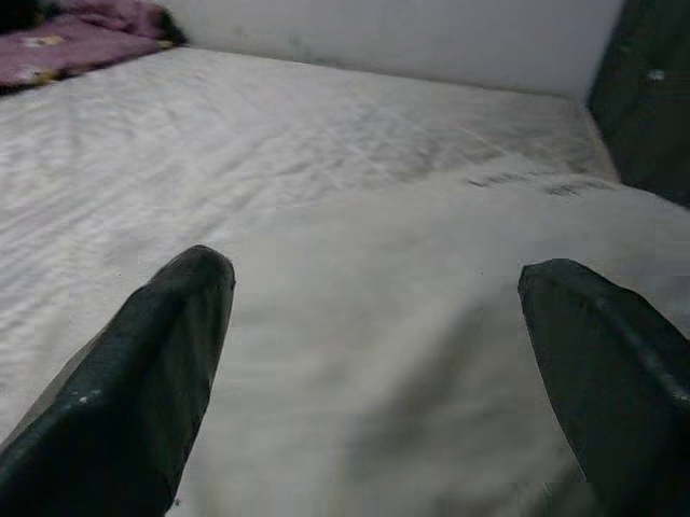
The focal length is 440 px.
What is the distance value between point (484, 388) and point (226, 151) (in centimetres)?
69.9

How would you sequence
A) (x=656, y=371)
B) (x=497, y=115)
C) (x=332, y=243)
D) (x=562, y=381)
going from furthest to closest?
1. (x=497, y=115)
2. (x=332, y=243)
3. (x=562, y=381)
4. (x=656, y=371)

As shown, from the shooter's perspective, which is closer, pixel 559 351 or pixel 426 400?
pixel 559 351

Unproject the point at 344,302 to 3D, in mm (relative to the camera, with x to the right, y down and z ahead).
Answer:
(-2, 27, 245)

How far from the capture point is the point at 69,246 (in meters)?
0.548

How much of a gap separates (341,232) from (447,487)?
174mm

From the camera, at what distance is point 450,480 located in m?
0.187

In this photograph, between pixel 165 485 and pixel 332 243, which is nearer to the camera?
pixel 165 485

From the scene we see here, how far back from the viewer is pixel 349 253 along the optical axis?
0.281m

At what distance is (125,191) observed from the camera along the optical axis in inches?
26.21

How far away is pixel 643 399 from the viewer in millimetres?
63

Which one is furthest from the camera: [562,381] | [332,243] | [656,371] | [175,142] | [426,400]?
[175,142]

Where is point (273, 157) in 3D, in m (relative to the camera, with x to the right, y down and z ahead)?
(-0.134, -0.173, 0.792)

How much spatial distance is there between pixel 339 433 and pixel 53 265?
0.482 meters

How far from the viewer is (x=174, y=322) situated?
69mm

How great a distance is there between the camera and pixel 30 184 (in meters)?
0.668

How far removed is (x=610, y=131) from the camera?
2.938 feet

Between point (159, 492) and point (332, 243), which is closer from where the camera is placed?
point (159, 492)

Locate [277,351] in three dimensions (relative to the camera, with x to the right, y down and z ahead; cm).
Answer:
(-3.5, 4.9, 22.0)

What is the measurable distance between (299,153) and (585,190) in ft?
1.776

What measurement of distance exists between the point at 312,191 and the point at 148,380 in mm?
653

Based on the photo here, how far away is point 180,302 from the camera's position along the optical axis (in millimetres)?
73

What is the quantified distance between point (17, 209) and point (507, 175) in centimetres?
64.4
